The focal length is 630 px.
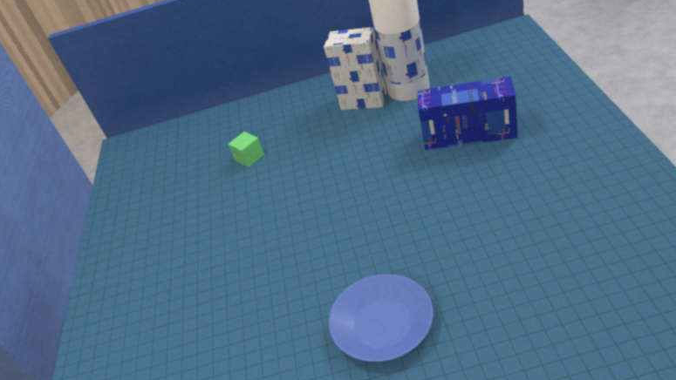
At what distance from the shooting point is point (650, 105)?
2.424 m

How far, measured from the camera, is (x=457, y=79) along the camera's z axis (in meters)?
1.306

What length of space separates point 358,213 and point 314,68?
54.0 centimetres

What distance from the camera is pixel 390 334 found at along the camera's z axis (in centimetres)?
87.7

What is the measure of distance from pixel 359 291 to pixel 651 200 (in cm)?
46.2

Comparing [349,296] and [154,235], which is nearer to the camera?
[349,296]

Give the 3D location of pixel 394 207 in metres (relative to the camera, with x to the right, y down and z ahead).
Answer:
(0.096, 0.030, 1.067)

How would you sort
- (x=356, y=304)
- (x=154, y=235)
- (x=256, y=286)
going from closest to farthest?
1. (x=356, y=304)
2. (x=256, y=286)
3. (x=154, y=235)

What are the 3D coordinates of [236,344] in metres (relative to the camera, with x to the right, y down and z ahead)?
(-0.150, 0.229, 0.928)

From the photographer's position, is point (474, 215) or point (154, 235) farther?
point (154, 235)

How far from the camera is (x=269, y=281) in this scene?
100.8cm

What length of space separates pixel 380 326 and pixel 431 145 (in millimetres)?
395

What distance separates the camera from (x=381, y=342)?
869 mm

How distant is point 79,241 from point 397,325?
1415 millimetres

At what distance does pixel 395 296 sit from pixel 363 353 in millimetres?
107

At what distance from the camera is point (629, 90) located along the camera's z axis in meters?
2.518

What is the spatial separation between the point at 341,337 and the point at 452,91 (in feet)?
1.615

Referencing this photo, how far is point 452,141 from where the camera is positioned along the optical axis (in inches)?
44.97

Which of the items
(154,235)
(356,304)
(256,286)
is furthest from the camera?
(154,235)

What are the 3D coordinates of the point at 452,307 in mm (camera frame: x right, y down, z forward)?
(162, 166, 891)

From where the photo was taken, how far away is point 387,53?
4.033ft

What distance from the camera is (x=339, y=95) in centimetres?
129.5
